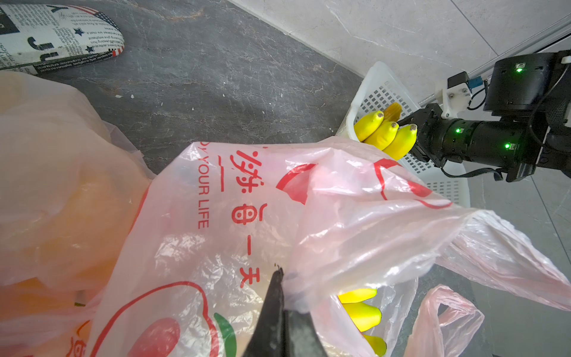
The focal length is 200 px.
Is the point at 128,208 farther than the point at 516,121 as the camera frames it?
No

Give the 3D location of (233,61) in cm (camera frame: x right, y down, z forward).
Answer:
(-9.5, -18.6, 36.4)

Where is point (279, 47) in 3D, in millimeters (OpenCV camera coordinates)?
(-13, -255, 442)

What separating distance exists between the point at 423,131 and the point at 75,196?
1.370 feet

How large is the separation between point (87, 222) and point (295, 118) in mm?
336

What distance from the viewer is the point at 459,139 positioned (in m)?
0.293

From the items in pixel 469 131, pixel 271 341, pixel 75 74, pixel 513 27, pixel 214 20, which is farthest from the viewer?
pixel 513 27

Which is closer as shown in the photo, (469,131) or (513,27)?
(469,131)

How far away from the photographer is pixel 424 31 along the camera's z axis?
20.65 inches

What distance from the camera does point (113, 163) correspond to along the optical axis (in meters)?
0.137

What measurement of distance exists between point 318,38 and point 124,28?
1.355ft

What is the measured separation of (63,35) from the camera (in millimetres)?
213

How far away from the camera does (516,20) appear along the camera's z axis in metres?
0.516

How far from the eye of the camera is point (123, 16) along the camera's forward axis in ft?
0.946

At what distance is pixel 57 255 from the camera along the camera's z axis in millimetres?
112

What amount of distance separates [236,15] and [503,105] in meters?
0.455

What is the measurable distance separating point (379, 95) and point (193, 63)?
0.386 meters

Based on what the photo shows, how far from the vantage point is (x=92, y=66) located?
0.250 meters

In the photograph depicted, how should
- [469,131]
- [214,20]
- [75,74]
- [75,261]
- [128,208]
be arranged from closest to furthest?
[75,261], [128,208], [75,74], [469,131], [214,20]

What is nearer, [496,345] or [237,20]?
[237,20]

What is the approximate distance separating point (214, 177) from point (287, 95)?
314mm

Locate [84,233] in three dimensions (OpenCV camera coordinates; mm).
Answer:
(-124, 37, 123)

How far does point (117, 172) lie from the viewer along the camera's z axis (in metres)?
0.139
